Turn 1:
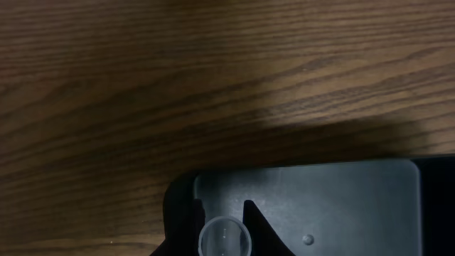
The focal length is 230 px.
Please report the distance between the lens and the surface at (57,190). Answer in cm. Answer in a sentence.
The estimated depth of the surface at (57,190) from the camera is 17.6 cm.
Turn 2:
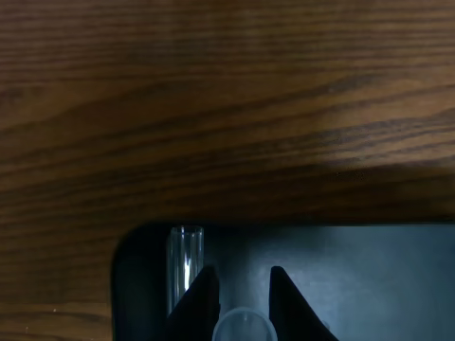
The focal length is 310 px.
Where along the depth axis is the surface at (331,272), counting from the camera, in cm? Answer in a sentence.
Seen from the camera, the surface at (331,272) lies at a depth of 15.7 cm.
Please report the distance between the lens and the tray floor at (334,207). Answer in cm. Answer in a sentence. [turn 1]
The z-distance from the camera to the tray floor at (334,207) is 16.7 cm.
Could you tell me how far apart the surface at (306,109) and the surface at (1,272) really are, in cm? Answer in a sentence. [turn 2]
Measured in 3D, the distance from the surface at (306,109) to the surface at (1,272) is 19.4 cm.
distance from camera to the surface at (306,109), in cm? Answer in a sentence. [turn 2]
By my estimate, the surface at (306,109) is 15.9 cm from the camera.
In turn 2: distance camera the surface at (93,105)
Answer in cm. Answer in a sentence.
The photo places the surface at (93,105) at a depth of 17.1 cm.
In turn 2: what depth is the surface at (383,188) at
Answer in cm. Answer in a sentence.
The photo places the surface at (383,188) at a depth of 15.6 cm.
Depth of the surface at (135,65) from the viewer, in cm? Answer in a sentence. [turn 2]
The surface at (135,65) is at a depth of 16.8 cm.
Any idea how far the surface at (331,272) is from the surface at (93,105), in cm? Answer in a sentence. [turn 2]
From the surface at (331,272) to the surface at (93,105) it is 15.6 cm.
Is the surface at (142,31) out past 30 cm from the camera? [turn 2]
nope
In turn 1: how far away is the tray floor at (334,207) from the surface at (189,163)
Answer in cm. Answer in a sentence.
Between the surface at (189,163) and the tray floor at (334,207), the distance is 11.1 cm.
